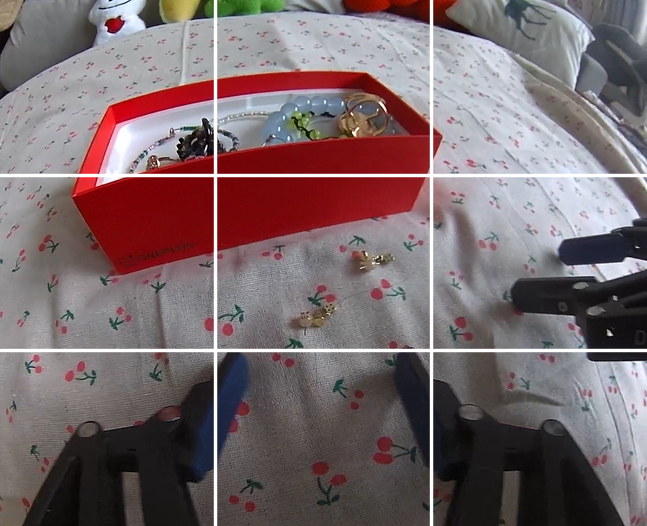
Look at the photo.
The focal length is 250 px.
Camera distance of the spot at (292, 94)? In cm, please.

17.2 cm

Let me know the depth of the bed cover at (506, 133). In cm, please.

26.2 cm

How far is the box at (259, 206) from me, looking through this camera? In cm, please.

13.5 cm

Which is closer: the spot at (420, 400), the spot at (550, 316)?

the spot at (420, 400)

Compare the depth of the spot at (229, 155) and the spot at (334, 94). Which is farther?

the spot at (334, 94)

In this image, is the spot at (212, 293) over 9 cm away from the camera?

yes

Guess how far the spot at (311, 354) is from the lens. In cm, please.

12.4 cm

